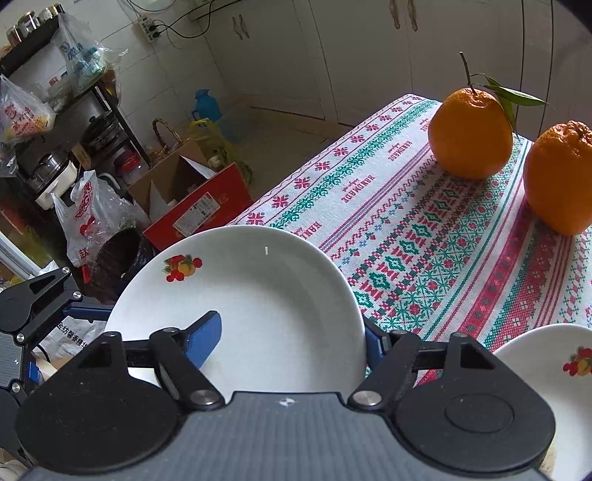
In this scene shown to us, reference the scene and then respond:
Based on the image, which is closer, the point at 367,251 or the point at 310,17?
the point at 367,251

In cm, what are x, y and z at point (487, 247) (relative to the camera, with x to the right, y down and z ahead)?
(14.7, -0.5, 16.3)

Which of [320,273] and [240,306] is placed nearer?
[320,273]

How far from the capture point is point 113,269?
839 mm

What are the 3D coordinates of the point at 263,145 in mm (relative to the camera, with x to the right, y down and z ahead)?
(-124, -578, 1390)

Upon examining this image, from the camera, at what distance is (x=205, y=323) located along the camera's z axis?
4.70 inches

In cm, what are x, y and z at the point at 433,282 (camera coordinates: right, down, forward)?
(9.7, 1.9, 16.4)

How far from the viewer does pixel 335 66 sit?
0.894 m

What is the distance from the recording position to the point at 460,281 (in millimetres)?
157

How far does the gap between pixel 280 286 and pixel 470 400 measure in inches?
5.02

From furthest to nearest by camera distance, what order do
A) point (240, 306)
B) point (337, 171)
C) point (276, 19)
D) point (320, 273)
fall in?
point (276, 19) → point (337, 171) → point (240, 306) → point (320, 273)

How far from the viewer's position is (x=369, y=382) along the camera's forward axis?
0.207 feet

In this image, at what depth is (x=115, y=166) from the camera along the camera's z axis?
3.950 feet

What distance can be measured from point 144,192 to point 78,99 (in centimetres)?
56.9

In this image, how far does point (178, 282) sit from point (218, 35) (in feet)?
5.196

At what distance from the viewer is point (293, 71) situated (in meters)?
1.063

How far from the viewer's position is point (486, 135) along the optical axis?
0.509 ft

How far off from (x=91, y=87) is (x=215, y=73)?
2.756 feet

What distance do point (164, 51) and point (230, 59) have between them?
1.286 feet

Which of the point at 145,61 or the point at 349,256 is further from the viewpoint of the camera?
the point at 145,61

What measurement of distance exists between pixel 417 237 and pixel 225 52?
1595mm

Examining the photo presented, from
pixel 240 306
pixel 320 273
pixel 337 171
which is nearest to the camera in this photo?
pixel 320 273

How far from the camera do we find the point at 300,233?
216mm
